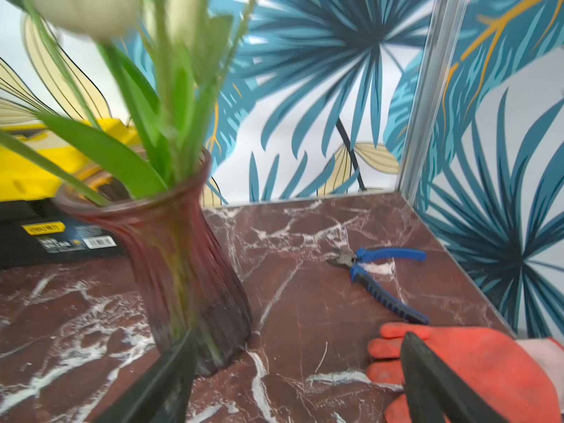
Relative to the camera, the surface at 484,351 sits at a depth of 25 centimeters.
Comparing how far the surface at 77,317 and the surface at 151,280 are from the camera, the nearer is the surface at 151,280.
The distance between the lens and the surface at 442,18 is 37 centimeters.
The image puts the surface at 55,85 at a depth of 43 centimeters.
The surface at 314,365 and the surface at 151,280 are 19 centimeters apart.
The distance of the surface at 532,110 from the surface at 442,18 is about 22 centimeters.
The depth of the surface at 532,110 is 27 centimeters.
